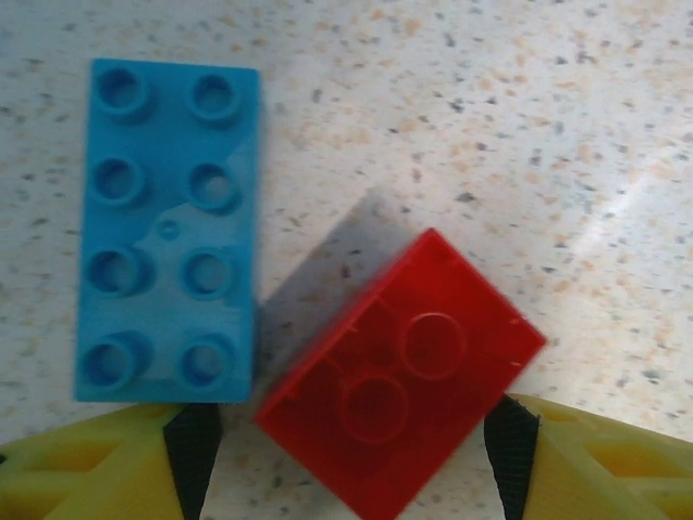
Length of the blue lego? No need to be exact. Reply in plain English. The length of the blue lego is about 6 centimeters.
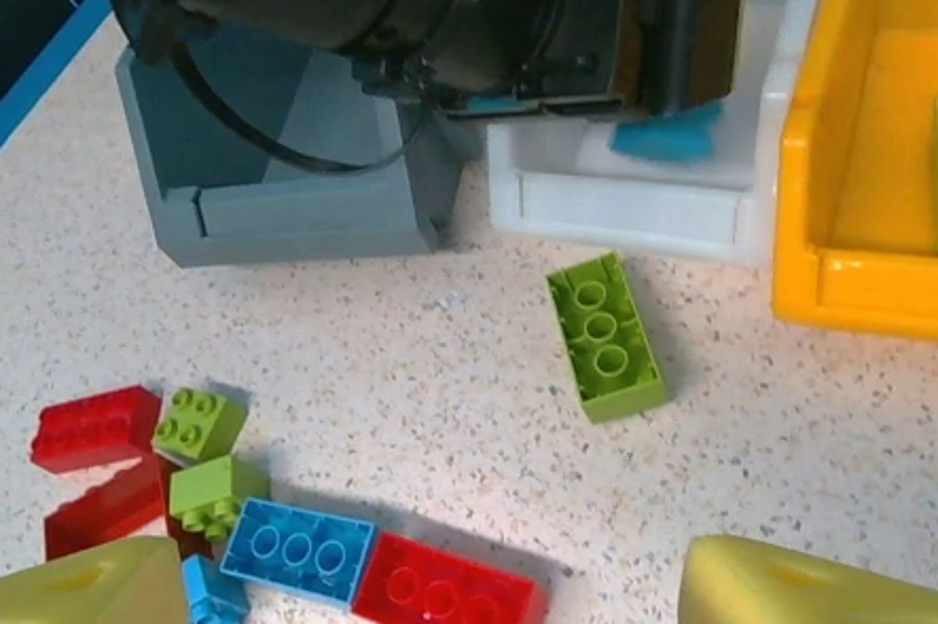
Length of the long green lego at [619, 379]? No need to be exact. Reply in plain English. The length of the long green lego at [619, 379] is about 7 centimeters.
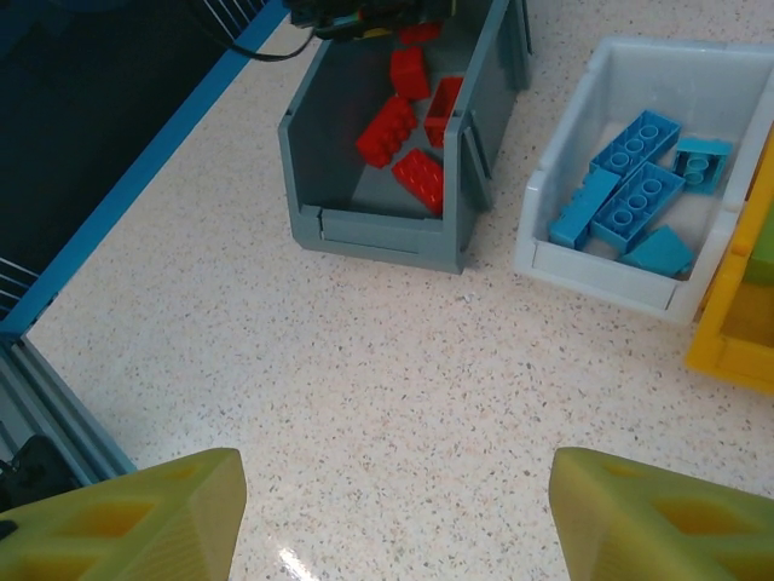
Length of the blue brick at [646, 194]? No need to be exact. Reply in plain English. The length of the blue brick at [646, 194] is about 7 centimeters.
